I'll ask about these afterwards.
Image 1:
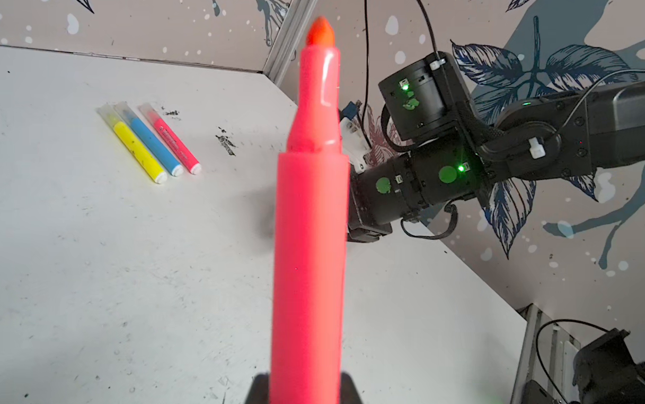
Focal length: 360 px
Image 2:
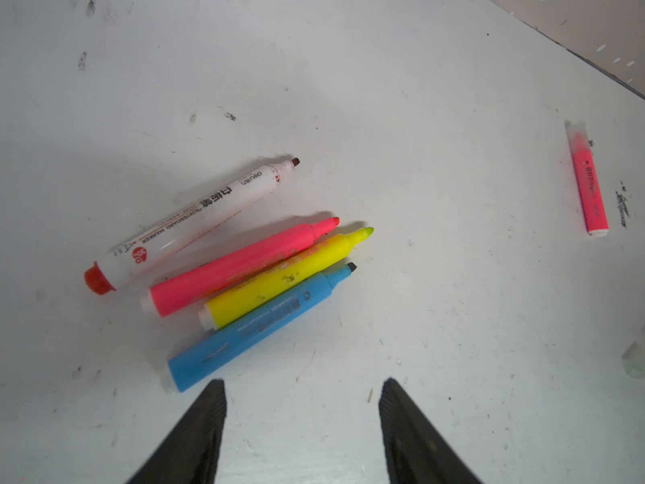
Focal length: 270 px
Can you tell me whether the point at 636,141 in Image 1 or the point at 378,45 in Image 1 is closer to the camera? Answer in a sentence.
It looks like the point at 636,141 in Image 1 is nearer.

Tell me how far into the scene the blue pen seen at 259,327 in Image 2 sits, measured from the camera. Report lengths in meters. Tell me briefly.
Maybe 0.145 metres.

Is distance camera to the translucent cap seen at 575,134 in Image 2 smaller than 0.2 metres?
no

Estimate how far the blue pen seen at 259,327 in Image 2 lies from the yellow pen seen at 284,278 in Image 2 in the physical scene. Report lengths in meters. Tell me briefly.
Just about 0.028 metres.

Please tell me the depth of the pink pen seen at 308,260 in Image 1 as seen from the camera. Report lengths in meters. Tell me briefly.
Looks like 0.068 metres.

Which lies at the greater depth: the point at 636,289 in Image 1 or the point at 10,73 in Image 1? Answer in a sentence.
The point at 636,289 in Image 1 lies farther out.

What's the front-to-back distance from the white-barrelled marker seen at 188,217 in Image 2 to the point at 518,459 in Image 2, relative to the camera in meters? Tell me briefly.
0.086 metres.

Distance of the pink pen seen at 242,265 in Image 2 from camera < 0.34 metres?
yes

